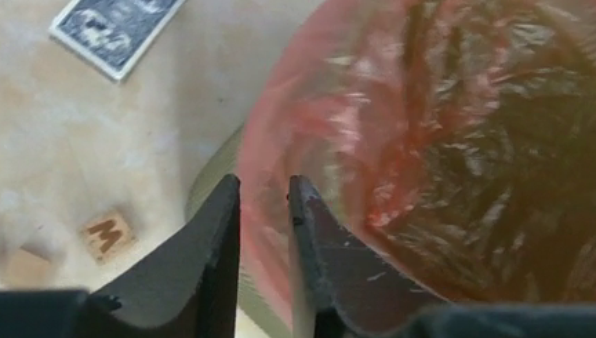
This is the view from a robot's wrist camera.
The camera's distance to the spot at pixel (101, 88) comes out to 0.439 meters.
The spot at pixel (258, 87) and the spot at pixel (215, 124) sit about 0.049 meters from each other.
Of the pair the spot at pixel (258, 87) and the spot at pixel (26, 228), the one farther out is the spot at pixel (258, 87).
